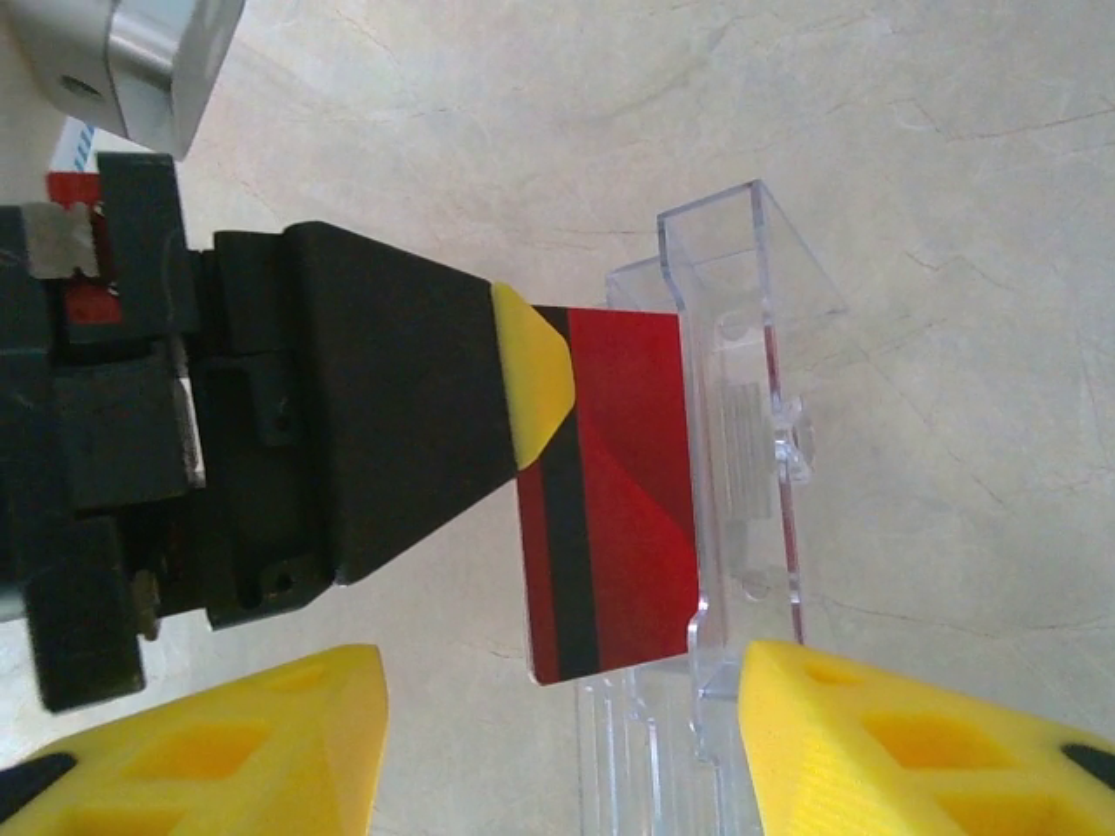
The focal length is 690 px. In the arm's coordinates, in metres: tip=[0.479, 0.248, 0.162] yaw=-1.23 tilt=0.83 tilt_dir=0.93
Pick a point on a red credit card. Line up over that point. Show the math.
Red credit card: at (605, 497)
Spot straight below the gripper: (798, 608)
Offset right in the image ≈ -0.024 m
Offset up in the image ≈ 0.031 m
Image right, in the arm's axes = (cos(yaw), sin(yaw)) = (cos(-1.23), sin(-1.23)) = (0.334, -0.942)
Image up, in the arm's axes = (-sin(yaw), cos(yaw)) = (0.942, 0.334)
Move = offset right × image right + offset up × image up = -0.024 × (0.334, -0.942) + 0.031 × (0.942, 0.334) = (0.021, 0.033) m
Target = tip + move = (0.479, 0.248) + (0.021, 0.033) = (0.500, 0.281) m
Distance to move = √(0.021² + 0.033²) = 0.039 m
Already lined up (within 0.02 m)? 0.039 ≥ 0.02, so no
